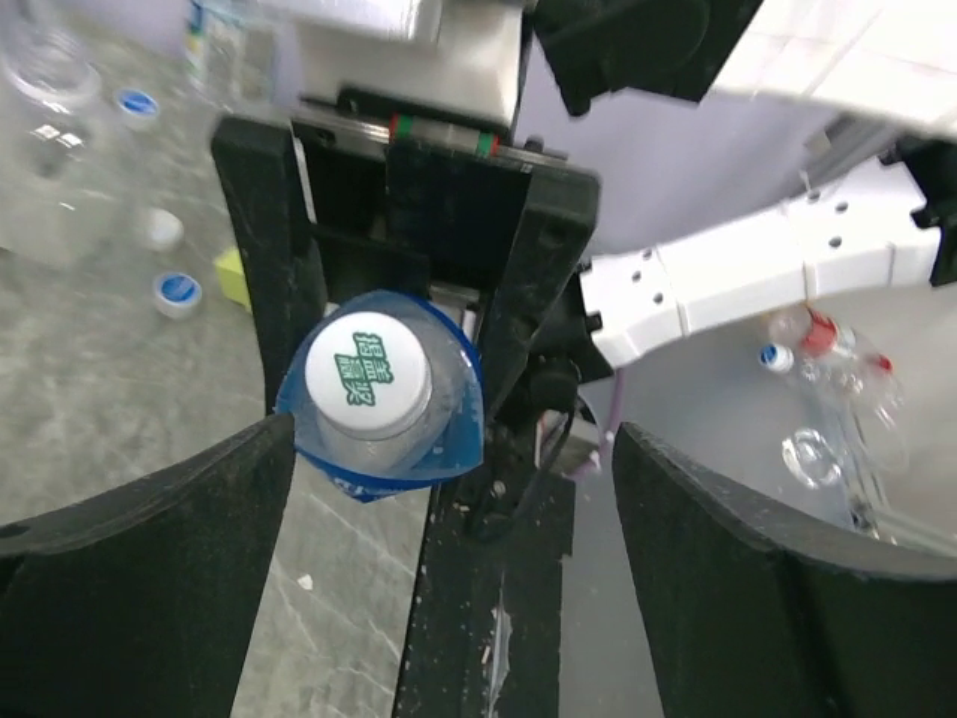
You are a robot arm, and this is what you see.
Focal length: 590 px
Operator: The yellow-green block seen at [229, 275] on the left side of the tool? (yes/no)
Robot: yes
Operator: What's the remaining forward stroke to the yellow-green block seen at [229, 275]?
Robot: Approx. 23.8 centimetres.
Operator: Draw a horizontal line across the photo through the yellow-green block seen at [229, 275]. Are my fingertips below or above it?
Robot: Below.
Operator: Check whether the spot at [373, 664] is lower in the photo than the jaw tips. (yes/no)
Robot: Yes.
